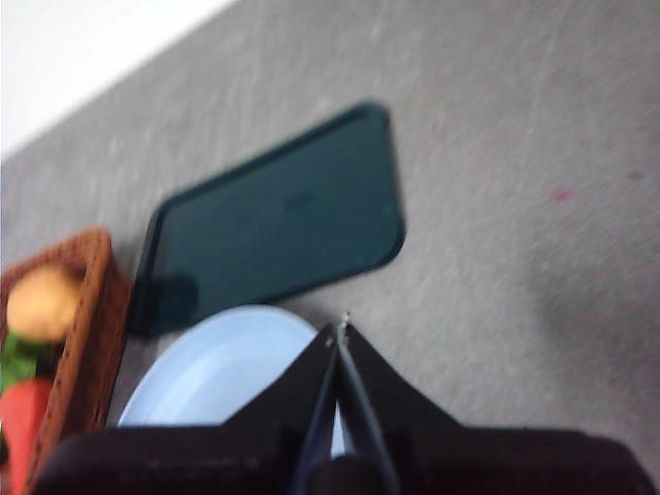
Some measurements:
The lateral correction needed for the tan potato at column 42, row 303 is to the left.
The lateral correction needed for the carrot at column 24, row 401 is to the left.
The tan potato at column 42, row 303 has a depth from the camera of 39 cm.
Only counting the approach direction, the carrot at column 24, row 401 is forward of the fingertip plane by 20 cm.
